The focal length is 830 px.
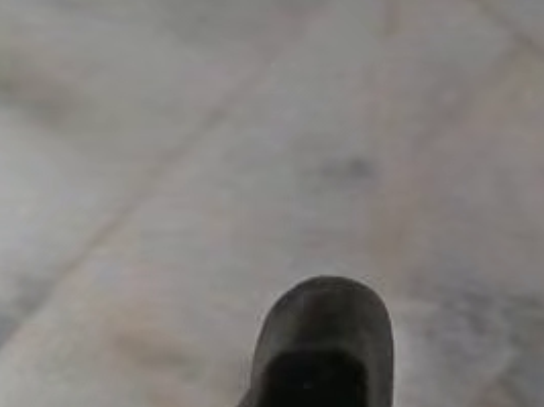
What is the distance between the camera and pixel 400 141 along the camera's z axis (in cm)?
67.1

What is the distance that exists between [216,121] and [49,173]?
5.64 inches

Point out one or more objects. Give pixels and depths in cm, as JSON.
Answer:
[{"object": "tiled floor", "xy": [422, 47], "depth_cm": 68.5}]

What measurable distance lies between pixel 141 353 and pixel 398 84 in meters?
0.299

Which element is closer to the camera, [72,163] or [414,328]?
[414,328]

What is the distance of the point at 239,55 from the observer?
0.710 metres

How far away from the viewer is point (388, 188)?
0.665 meters

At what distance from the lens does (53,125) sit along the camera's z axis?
2.378 feet

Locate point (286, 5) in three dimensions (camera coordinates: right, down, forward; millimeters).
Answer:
(15, -164, 713)

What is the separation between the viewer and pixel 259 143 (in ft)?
2.265

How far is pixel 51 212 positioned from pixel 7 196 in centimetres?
4.1

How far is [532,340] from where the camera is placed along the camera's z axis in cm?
61.9

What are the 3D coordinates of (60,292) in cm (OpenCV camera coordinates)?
(-16.7, 7.3, 69.2)

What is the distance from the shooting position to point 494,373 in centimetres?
61.9

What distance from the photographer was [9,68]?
744mm

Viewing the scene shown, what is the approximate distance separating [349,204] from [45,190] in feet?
0.816
